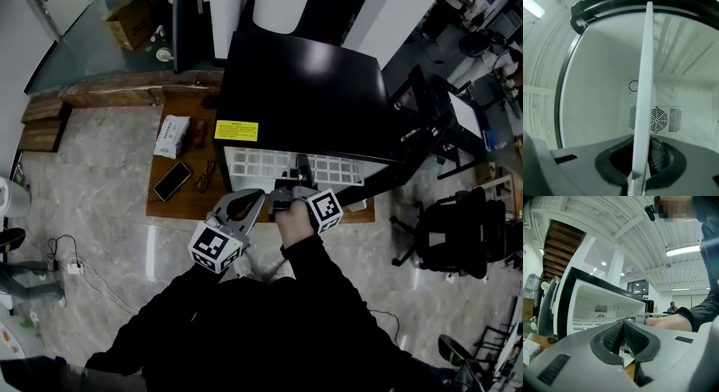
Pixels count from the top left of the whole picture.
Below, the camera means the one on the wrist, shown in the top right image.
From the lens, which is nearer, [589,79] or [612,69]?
[589,79]

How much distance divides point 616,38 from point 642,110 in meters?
0.163

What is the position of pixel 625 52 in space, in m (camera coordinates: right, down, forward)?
(0.005, -0.113, 0.167)

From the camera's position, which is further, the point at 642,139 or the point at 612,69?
the point at 612,69

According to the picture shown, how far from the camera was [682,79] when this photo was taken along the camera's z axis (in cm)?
21.0

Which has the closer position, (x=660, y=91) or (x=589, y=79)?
(x=589, y=79)

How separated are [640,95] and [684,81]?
0.876ft

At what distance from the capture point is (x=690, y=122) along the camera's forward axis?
18.4 centimetres

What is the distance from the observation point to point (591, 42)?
0.445ft

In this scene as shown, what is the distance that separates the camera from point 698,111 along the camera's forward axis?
6.91 inches

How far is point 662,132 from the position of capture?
22.0 cm

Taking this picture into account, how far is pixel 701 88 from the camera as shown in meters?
0.175

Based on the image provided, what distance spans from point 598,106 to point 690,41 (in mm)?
247

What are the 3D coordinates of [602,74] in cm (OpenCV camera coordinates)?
(-4.7, -5.5, 17.4)

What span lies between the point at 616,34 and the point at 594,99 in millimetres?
139

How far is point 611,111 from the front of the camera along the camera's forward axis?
0.220 m

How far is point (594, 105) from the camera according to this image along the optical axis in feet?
0.546
